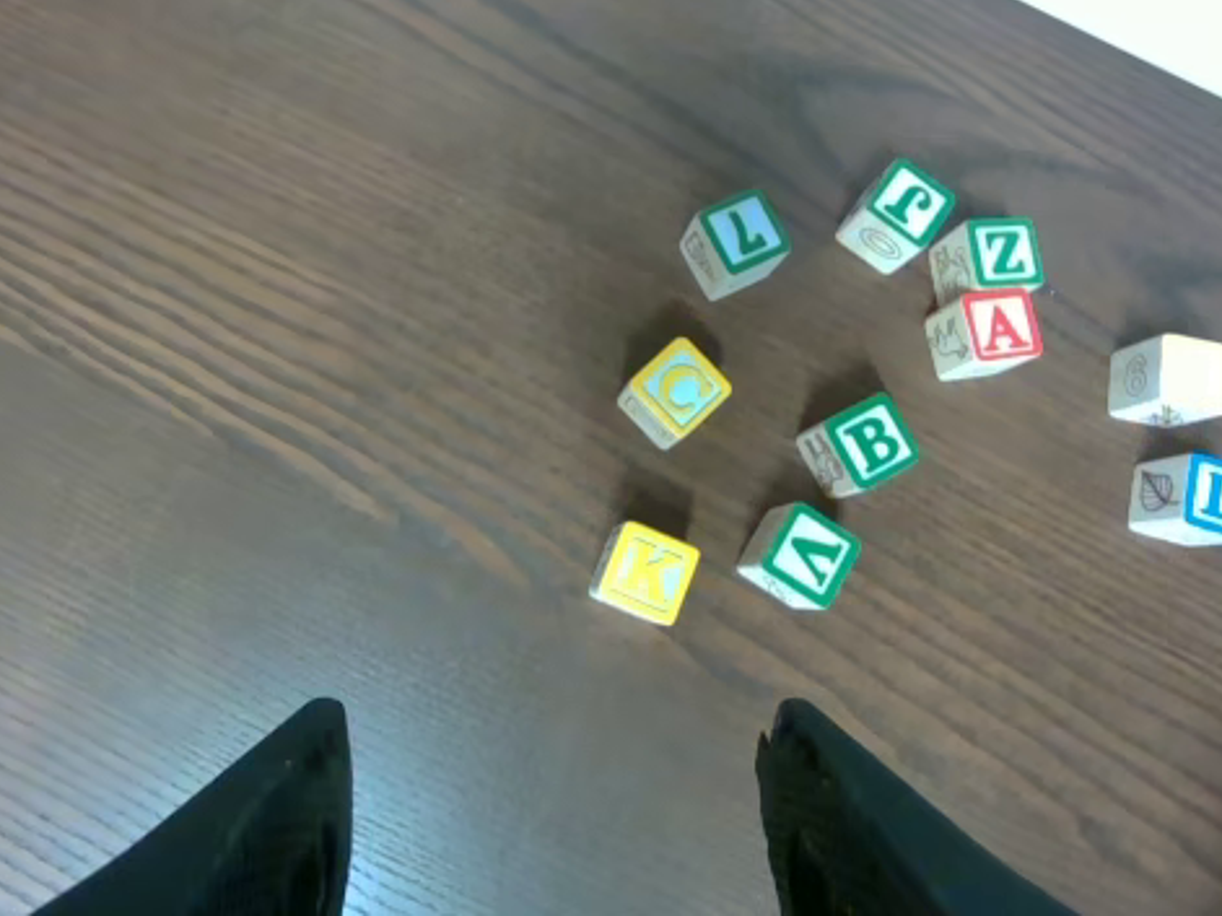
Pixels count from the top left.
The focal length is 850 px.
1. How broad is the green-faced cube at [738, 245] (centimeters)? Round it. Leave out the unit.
4
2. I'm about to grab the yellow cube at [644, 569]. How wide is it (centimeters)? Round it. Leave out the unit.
3
